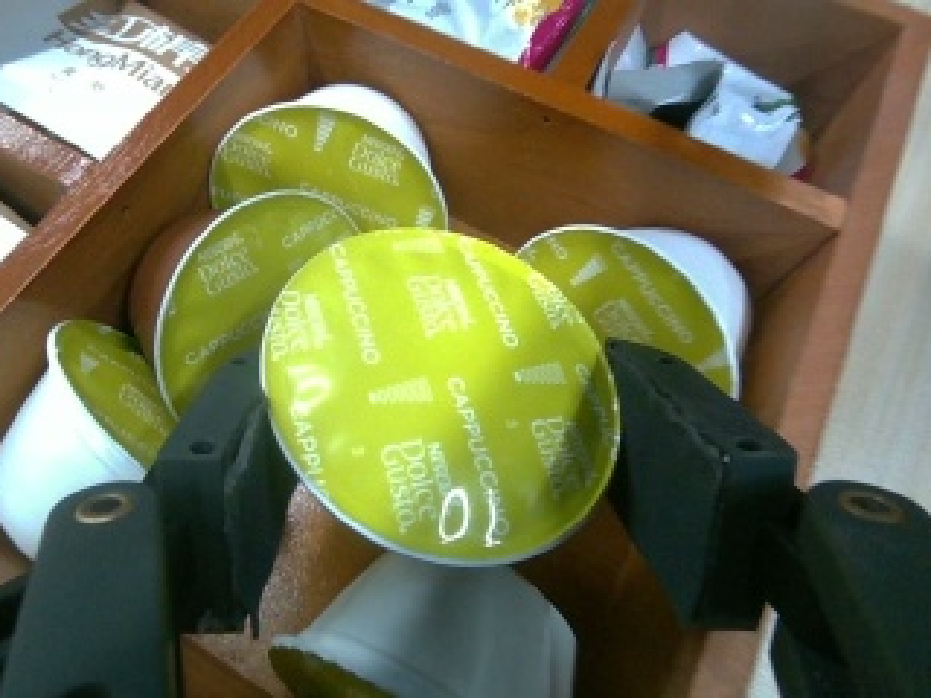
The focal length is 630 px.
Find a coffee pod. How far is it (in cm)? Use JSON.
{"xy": [440, 632], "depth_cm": 9.0}
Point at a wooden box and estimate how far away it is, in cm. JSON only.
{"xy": [551, 161], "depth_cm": 13.8}
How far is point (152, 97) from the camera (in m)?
0.141
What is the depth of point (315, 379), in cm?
8.0
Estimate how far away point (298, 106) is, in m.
0.123
